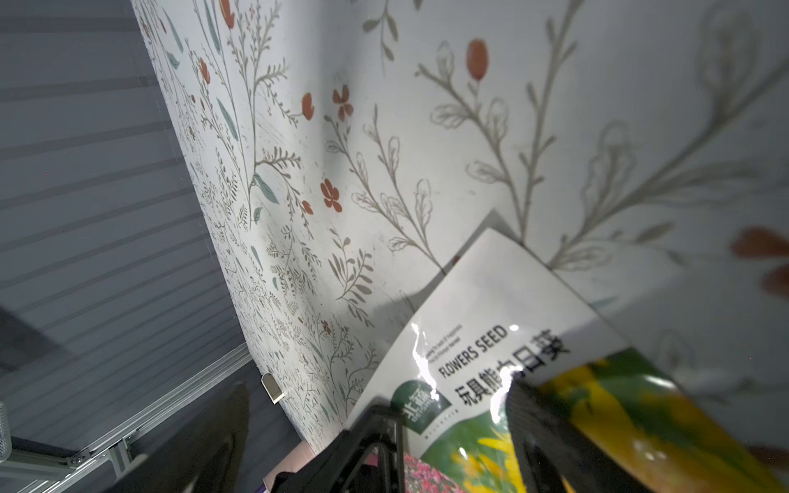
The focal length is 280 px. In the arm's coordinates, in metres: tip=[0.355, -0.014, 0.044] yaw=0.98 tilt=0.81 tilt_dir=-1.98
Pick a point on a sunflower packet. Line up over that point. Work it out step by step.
Sunflower packet: pixel (502, 322)
Where the gripper would land: (436, 344)
Error right in the image ~ 0.020 m
Error up in the image ~ 0.024 m
Image right, in the arm's axes = (cos(yaw), sin(yaw)) = (cos(0.98), sin(0.98)) = (0.557, 0.830)
Image up, in the arm's axes = (-sin(yaw), cos(yaw)) = (-0.830, 0.557)
Move = error right * image right + error up * image up = 0.020 * (0.557, 0.830) + 0.024 * (-0.830, 0.557) = (-0.009, 0.030) m
New position = tip + move = (0.355, -0.014) + (-0.009, 0.030) = (0.346, 0.016) m
Length of the move = sqrt((-0.009)**2 + 0.030**2) = 0.031 m
Lined up to begin with (within 0.02 m)? 0.031 >= 0.02, so no
